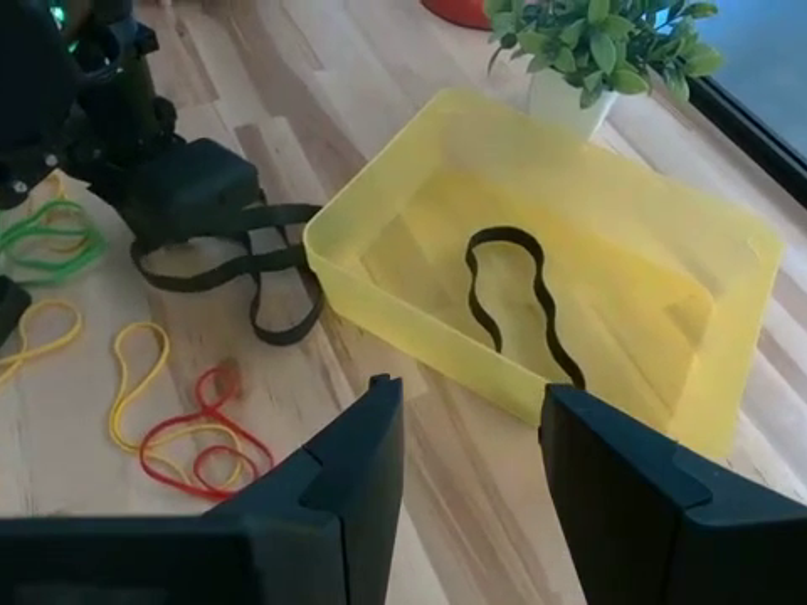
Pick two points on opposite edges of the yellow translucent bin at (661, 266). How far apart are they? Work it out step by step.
True span ≈ 25.9 cm
Edges: (344, 188), (748, 365)
Span in pixels = √((748 − 344)² + (365 − 188)²) = 441 px
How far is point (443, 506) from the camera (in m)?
0.308
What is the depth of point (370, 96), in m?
0.496
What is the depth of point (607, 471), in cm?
7.5
